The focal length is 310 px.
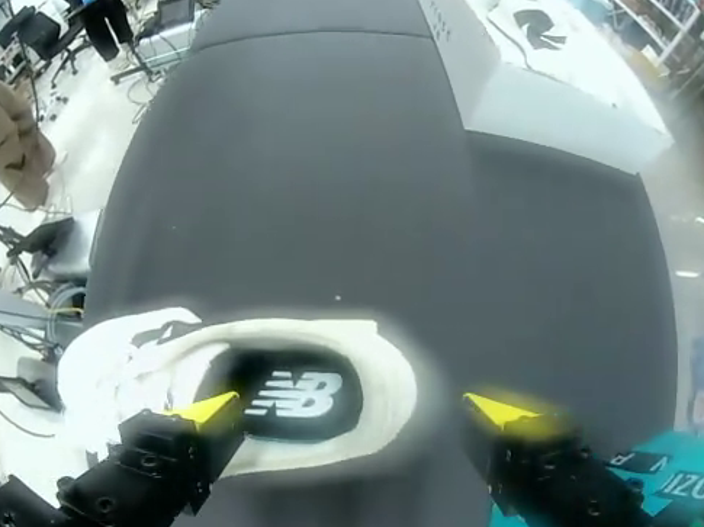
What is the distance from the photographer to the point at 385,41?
1.095 ft

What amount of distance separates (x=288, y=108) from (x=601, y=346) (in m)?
0.400

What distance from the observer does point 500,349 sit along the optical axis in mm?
219

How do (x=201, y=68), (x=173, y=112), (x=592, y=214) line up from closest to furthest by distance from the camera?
(x=592, y=214), (x=173, y=112), (x=201, y=68)

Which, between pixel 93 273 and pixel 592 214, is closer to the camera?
pixel 93 273

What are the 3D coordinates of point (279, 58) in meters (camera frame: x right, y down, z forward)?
(-0.092, -0.264, 0.321)

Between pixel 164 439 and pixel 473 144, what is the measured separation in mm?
325

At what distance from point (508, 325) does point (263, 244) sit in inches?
8.36

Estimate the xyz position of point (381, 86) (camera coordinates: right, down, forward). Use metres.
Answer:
(0.031, -0.199, 0.302)

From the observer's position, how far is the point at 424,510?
179mm

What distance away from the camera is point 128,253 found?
24.2cm

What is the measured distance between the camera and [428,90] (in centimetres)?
30.2

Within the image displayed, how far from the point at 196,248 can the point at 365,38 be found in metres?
0.343

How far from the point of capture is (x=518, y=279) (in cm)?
23.7

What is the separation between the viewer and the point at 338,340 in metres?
0.135

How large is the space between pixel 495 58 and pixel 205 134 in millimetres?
292

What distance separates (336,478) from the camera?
0.620ft

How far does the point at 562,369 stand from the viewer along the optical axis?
212 millimetres

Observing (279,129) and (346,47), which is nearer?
(279,129)

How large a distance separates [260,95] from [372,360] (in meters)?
0.313

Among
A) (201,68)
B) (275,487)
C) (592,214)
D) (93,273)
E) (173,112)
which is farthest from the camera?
(201,68)

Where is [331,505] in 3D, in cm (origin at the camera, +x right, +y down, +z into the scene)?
(-1.6, 18.5, 18.1)

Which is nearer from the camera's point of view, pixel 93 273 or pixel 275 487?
pixel 275 487
